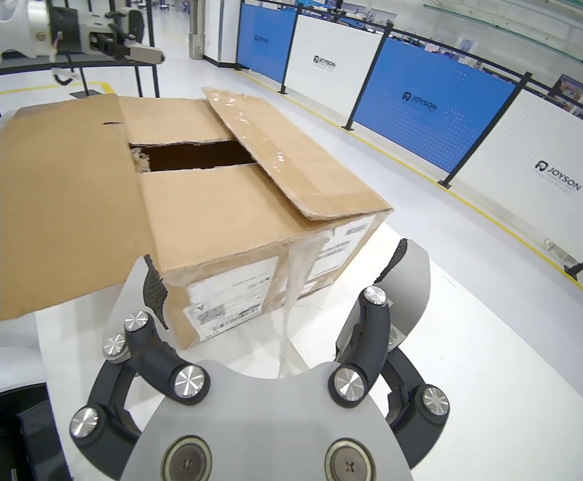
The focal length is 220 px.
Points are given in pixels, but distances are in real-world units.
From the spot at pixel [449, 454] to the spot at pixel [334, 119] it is 340 cm.
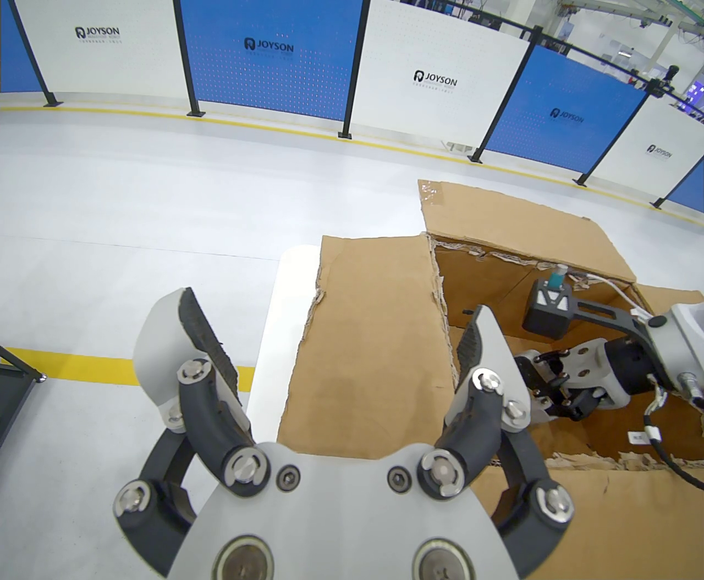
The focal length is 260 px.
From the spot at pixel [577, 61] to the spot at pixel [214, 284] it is 344 cm.
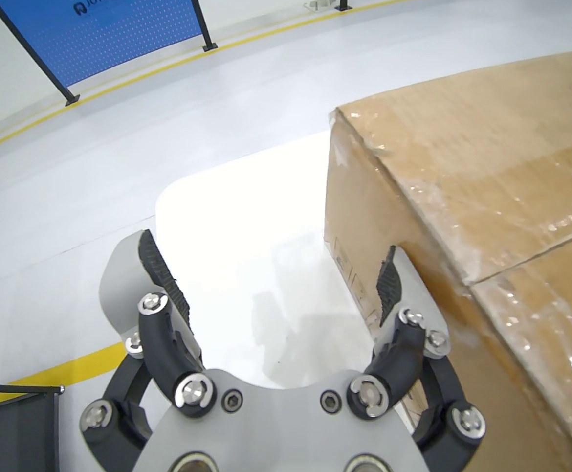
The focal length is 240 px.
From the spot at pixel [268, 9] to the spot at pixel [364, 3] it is 103 cm.
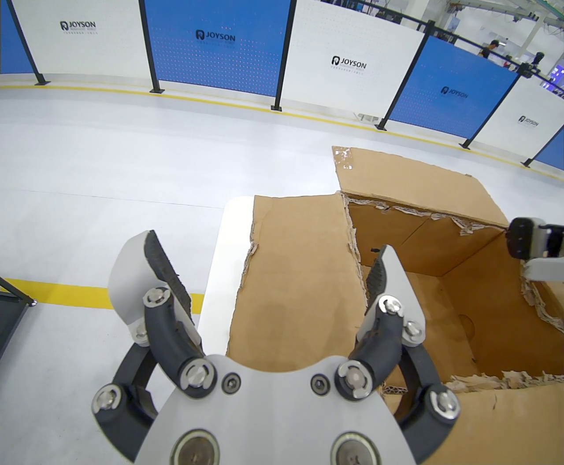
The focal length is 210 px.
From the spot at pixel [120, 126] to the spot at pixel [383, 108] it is 289 cm.
